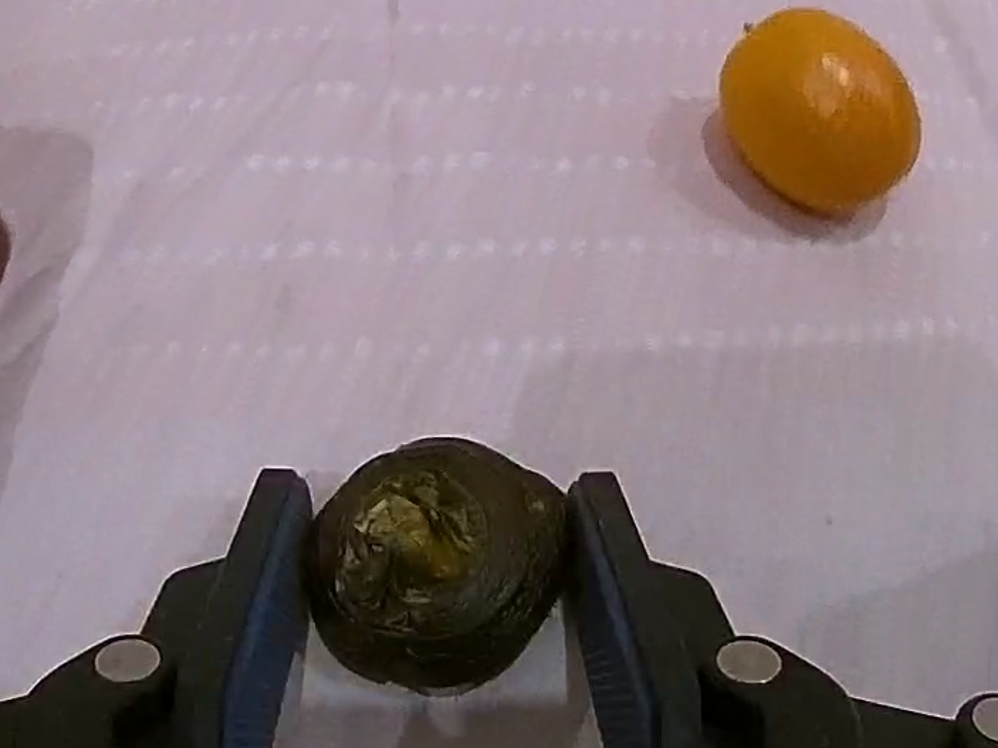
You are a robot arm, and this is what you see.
the dark fruit located at [432, 564] grip opening ... 3.2 centimeters
